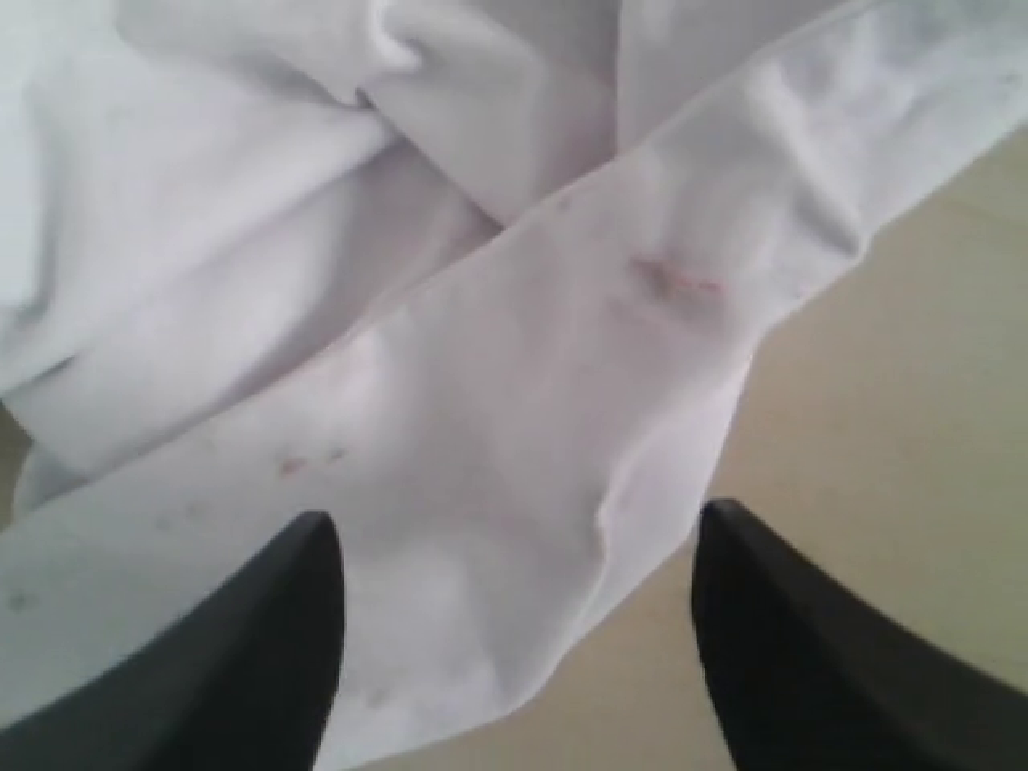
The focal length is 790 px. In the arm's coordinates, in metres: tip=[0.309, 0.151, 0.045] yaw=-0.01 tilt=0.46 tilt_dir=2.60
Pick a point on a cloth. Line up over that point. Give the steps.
Cloth: at (244, 333)
Going straight down, the gripper lands at: (613, 482)
Offset right in the image ≈ -0.077 m
Offset up in the image ≈ 0.029 m
Image right, in the arm's axes = (cos(yaw), sin(yaw)) = (cos(-0.01), sin(-0.01)) = (1.000, -0.010)
Image up, in the arm's axes = (-sin(yaw), cos(yaw)) = (0.010, 1.000)
Move = offset right × image right + offset up × image up = -0.077 × (1.000, -0.010) + 0.029 × (0.010, 1.000) = (-0.077, 0.030) m
New position = tip + move = (0.309, 0.151) + (-0.077, 0.030) = (0.232, 0.181) m
Distance to move = √((-0.077)² + 0.030²) = 0.083 m
Lined up before moving (within 0.02 m)? 0.083 ≥ 0.02, so no
